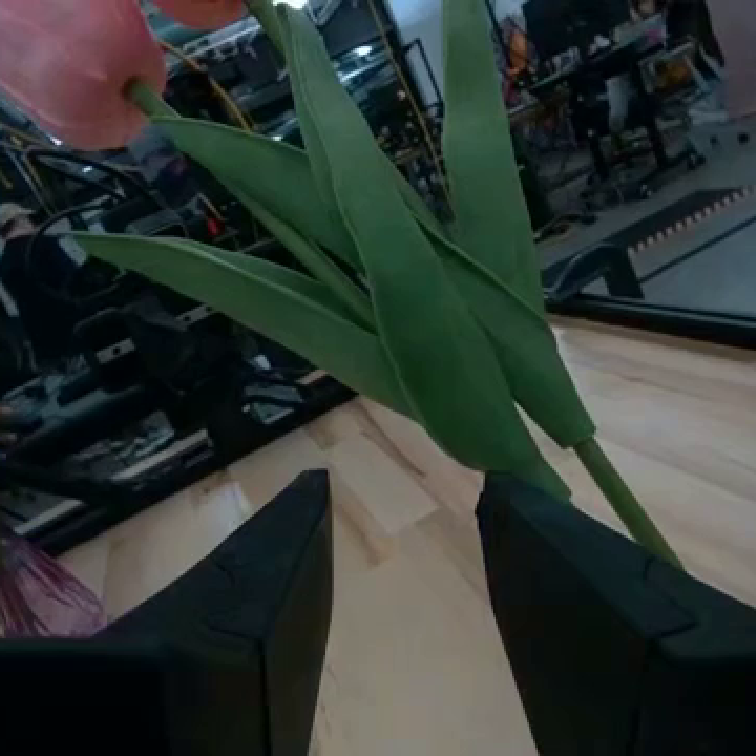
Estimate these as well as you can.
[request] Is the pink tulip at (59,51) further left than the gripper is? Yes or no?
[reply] yes
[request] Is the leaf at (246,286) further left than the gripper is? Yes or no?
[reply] yes
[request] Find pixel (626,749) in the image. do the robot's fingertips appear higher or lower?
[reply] The robot's fingertips are higher in the image.
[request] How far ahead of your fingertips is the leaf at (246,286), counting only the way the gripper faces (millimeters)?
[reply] I'd say 35mm.
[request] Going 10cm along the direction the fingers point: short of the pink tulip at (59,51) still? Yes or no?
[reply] no
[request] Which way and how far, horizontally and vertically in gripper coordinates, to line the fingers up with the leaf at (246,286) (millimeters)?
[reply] The gripper should go 30mm left and 26mm up.
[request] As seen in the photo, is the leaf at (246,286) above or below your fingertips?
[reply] In the photo, the leaf at (246,286) is above the fingertips.
